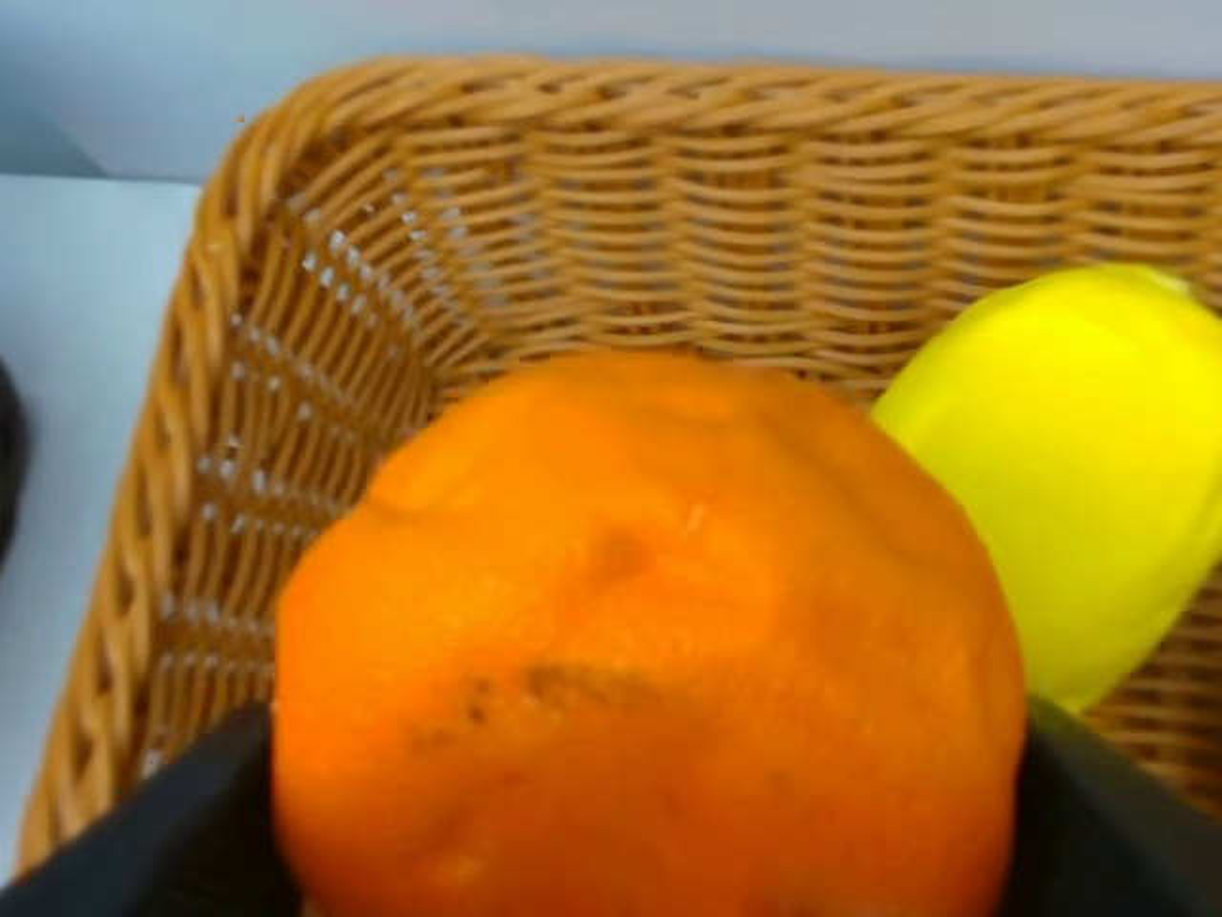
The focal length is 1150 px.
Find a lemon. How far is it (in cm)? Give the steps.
Position in the image: (1079, 461)
Opposite edges: (1001, 291), (1185, 607)
Span in pixels = sqrt((1185 - 1001)**2 + (607 - 291)**2) = 366 px
Actual span ~ 5.7 cm
Distance from the camera = focal length * actual span / span in pixels = 1150 * 5.7 / 366 = 17.9 cm
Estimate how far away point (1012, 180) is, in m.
0.207
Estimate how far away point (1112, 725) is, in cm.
11.2
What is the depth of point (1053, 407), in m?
0.178
